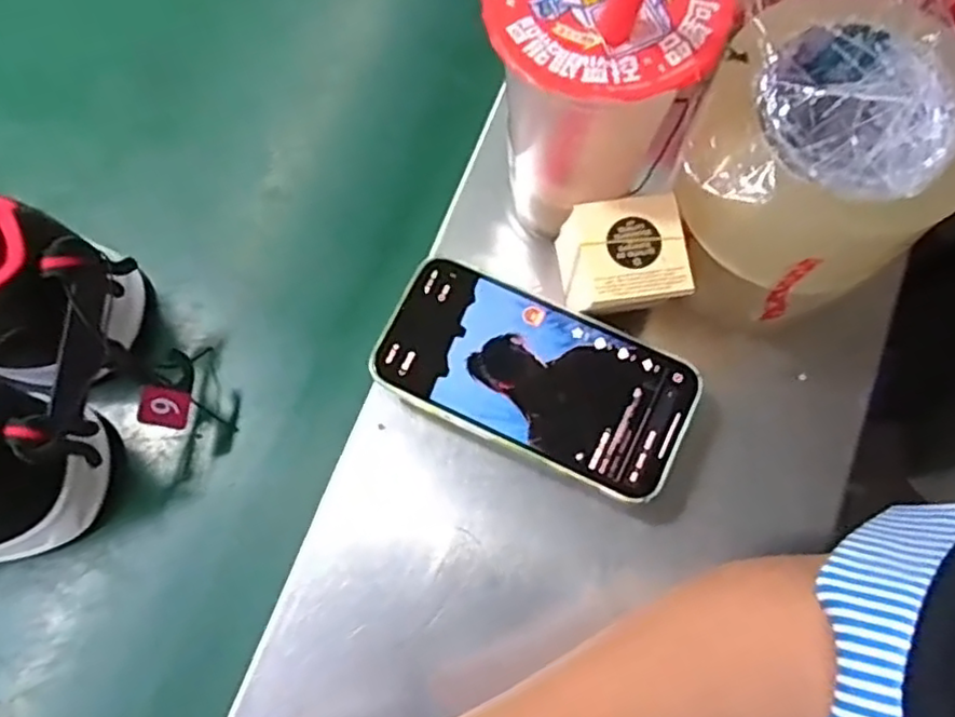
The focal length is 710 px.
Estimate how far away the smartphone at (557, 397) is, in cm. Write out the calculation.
Edges: (395, 315), (681, 445)
Real size across the line of sight ~ 14.9 cm
Apparent size = sqrt((681 - 395)**2 + (445 - 315)**2) = 314 px
Distance = focal length * real size / apparent size = 710 * 14.9 / 314 = 33.7 cm
